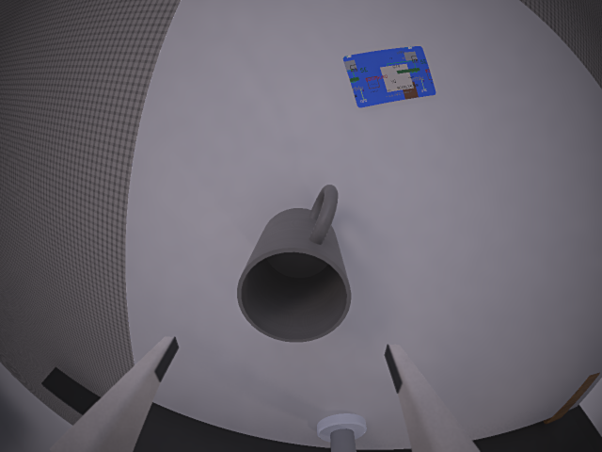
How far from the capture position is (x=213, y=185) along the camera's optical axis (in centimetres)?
25.2

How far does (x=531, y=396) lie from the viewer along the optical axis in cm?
39.2

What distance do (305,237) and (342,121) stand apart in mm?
123

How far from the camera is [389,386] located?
34.0 centimetres

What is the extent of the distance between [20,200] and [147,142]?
1758mm

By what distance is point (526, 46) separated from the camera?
0.181 metres

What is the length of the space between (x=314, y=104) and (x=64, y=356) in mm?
2639

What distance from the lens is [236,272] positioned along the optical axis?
0.281 metres

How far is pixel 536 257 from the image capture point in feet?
0.875

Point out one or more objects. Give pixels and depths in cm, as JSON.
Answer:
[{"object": "mug", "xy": [297, 280], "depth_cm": 27.2}, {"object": "card", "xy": [388, 75], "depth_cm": 21.2}]

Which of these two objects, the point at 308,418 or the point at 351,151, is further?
the point at 308,418

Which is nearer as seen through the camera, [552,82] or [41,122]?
[552,82]

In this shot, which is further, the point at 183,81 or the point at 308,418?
the point at 308,418

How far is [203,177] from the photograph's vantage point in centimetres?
24.9

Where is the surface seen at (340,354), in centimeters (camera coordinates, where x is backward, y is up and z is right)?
(-31.6, -17.1, 5.2)

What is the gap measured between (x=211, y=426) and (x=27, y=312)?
2.323 m

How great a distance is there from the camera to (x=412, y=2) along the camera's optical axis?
18.3cm

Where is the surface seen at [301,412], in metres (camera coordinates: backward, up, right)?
(-0.365, -0.318, 0.001)
